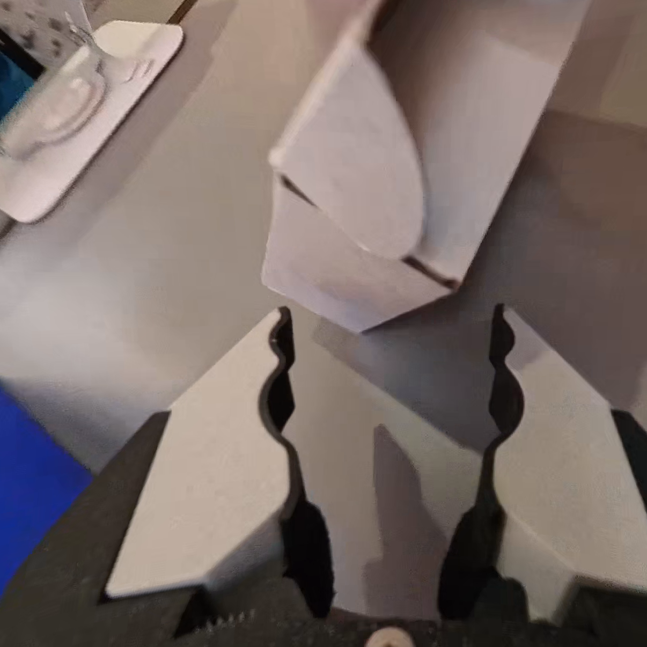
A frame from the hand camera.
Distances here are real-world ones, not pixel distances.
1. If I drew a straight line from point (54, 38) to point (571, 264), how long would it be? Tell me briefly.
2.48 meters or so.
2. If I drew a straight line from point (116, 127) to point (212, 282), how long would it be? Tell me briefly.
0.23 meters or so.
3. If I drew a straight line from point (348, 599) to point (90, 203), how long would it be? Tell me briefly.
0.36 meters or so.
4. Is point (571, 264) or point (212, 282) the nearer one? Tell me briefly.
point (571, 264)
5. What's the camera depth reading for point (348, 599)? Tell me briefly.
0.16 meters, roughly.
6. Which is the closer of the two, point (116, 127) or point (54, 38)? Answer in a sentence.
Point (116, 127) is the nearer one.
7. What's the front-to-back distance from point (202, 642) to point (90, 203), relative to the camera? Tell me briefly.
Approximately 0.34 meters.
